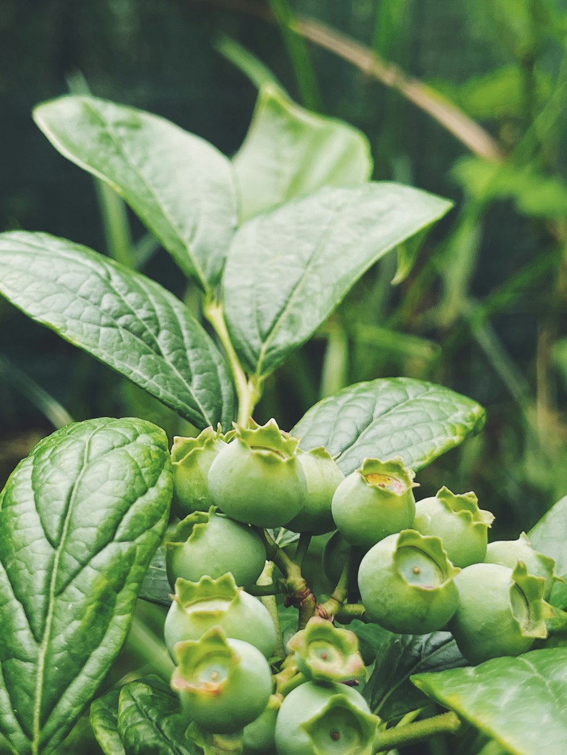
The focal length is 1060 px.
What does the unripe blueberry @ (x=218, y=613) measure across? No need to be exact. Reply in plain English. About 1 cm across.
